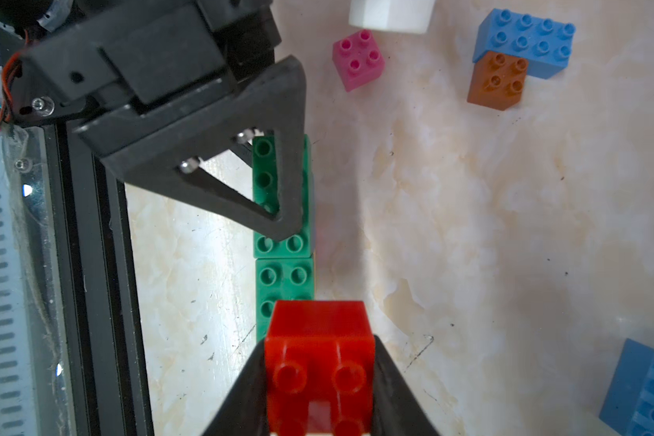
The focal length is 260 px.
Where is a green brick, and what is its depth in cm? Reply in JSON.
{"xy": [296, 246], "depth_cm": 14.3}
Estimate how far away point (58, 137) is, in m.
0.229
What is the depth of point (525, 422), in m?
0.210
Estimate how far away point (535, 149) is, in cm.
21.9
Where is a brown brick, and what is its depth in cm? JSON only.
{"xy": [498, 78], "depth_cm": 20.0}
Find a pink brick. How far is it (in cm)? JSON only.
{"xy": [356, 56], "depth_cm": 20.5}
